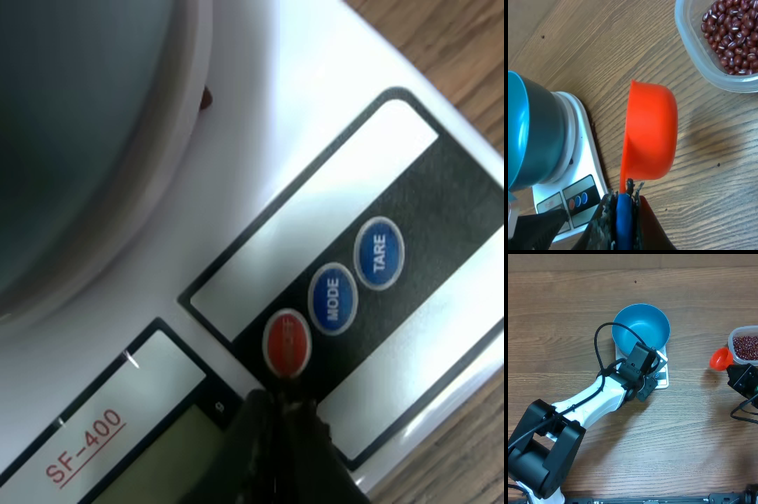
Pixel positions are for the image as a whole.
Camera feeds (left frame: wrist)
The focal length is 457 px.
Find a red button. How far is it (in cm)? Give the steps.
Position in the image: (286, 343)
Opposite edges: (286, 311), (286, 378)
Size in the image = 378 - 311 = 67 px
Physical size ~ 1.5 cm
Distance from the camera = focal length * physical size / size in the image = 457 * 1.5 / 67 = 10.2 cm
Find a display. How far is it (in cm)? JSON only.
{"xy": [154, 434], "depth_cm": 10.4}
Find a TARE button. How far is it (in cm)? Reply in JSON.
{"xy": [379, 252], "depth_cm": 10.1}
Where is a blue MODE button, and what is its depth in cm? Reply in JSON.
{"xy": [325, 297], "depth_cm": 10.2}
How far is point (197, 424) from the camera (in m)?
0.10
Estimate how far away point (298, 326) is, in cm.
10.2
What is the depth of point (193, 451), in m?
0.10
